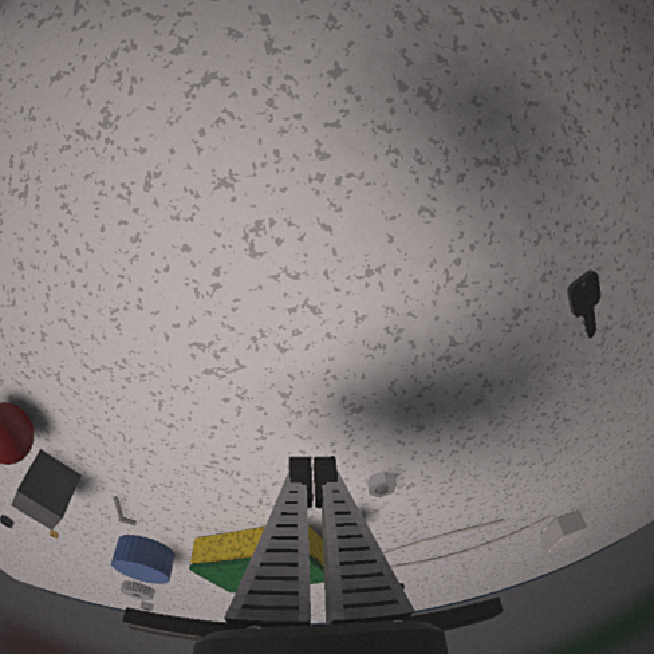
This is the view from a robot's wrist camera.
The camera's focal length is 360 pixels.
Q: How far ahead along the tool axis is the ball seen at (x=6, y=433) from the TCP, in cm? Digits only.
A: 1.3
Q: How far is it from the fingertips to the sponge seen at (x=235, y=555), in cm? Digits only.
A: 15.2
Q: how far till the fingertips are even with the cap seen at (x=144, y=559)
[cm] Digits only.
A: 1.9
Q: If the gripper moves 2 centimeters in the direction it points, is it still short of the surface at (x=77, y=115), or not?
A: Yes.
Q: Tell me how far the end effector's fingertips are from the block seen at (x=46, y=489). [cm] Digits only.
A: 18.9
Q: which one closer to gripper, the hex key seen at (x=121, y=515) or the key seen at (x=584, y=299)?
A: key
